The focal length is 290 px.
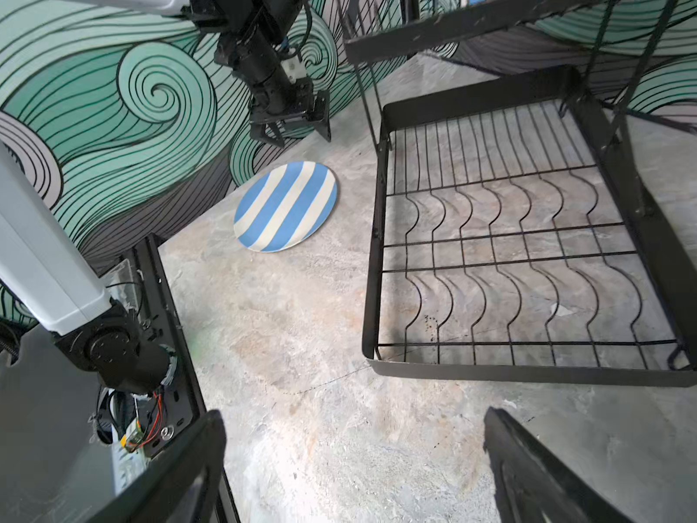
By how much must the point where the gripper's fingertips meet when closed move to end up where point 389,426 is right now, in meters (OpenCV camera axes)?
(0.042, 0.113, 0.216)

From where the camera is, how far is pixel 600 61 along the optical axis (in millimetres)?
439

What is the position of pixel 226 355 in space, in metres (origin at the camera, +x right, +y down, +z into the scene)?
(-0.171, 0.123, 0.412)

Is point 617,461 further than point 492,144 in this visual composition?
No

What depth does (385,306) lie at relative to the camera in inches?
14.88

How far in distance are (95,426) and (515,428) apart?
538 mm

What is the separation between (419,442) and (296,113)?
43.3 centimetres

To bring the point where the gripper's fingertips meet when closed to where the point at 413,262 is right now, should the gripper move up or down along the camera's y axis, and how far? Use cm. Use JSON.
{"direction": "up", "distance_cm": 4.9}

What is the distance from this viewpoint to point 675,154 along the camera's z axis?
15.08 inches

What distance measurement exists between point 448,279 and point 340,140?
0.37 m

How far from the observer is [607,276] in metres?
0.31

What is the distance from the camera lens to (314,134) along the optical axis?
24.91 inches

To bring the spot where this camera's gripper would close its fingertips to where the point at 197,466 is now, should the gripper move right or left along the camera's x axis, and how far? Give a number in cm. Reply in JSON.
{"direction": "left", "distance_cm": 4.1}

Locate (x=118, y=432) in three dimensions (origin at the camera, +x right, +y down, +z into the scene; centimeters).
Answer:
(-30.5, 21.1, 39.0)

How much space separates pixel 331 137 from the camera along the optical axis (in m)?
0.61

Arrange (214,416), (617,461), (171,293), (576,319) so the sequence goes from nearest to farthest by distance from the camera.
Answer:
1. (214,416)
2. (617,461)
3. (576,319)
4. (171,293)

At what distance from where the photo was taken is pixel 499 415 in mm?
91

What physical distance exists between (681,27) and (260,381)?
667mm

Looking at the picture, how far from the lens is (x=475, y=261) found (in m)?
0.36

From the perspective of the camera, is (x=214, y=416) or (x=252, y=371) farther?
(x=252, y=371)

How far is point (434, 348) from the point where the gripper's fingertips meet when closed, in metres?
0.26

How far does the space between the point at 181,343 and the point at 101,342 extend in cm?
13.3

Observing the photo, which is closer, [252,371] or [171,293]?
[252,371]

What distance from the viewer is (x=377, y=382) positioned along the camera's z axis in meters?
0.34

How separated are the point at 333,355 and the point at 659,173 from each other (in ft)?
1.54

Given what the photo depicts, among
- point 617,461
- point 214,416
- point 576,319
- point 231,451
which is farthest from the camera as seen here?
point 231,451

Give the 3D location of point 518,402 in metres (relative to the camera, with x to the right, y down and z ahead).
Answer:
(0.167, 0.130, 0.291)
